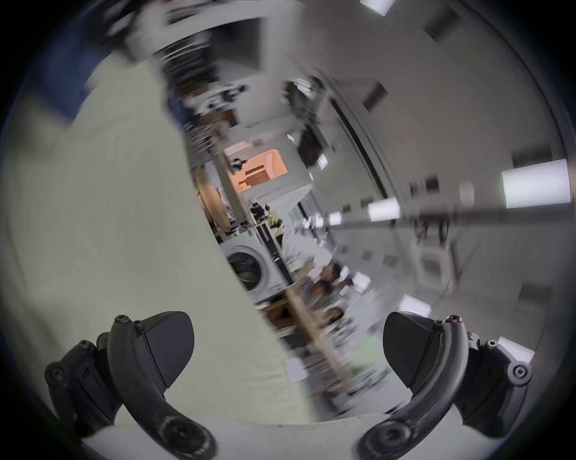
Need depth of the surface at (286, 250) from the camera. Answer in feet.
6.2 feet.
From this vantage point, how far off is the surface at (329, 263) in feet?
6.6 feet.
Distance from camera to the surface at (404, 188): does it exceed 20 feet? (yes/no)
No.
Compute the depth of the surface at (239, 129) in camera coordinates. Answer in feet.
17.4 feet.
Of the surface at (254, 140) and the surface at (201, 140), which one is farther from the camera?
The surface at (254, 140).
Quick one: depth of the surface at (157, 222) in feet?
1.3 feet.
